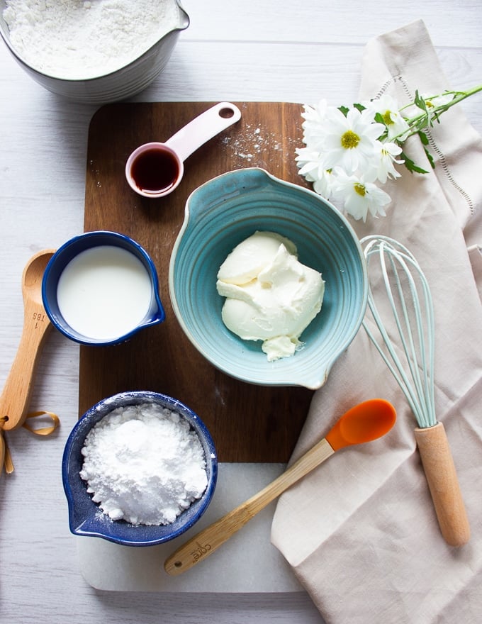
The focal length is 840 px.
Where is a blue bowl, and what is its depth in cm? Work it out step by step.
Position in the image: (315, 249)
Edge pixels: (213, 179), (324, 381)
Size in the image = √((324 − 213)² + (381 − 179)²) = 230 px
Physical size ≈ 17.2 cm
Distance = focal length × physical size / size in the image = 840 × 17.2 / 230 = 62.8 cm
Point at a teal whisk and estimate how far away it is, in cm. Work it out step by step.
Position in the image: (414, 367)
Edge pixels: (382, 237), (458, 544)
Size in the image = √((458 − 382)² + (544 − 237)²) = 316 px
Physical size ≈ 24.7 cm
Distance = focal length × physical size / size in the image = 840 × 24.7 / 316 = 65.7 cm
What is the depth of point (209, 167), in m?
0.68
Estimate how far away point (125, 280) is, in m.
0.65
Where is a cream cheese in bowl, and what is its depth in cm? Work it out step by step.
Position in the image: (268, 293)
Edge pixels: (253, 234), (287, 356)
Size in the image = √((287 − 253)² + (356 − 234)²) = 127 px
Physical size ≈ 9.5 cm
Distance = focal length × physical size / size in the image = 840 × 9.5 / 127 = 62.8 cm
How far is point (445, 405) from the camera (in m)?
0.66
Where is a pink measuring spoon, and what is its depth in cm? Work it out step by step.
Position in the image: (172, 153)
Edge pixels: (131, 187), (234, 105)
Size in the image = √((234 − 131)² + (187 − 105)²) = 132 px
Physical size ≈ 10.6 cm
Distance = focal length × physical size / size in the image = 840 × 10.6 / 132 = 67.5 cm
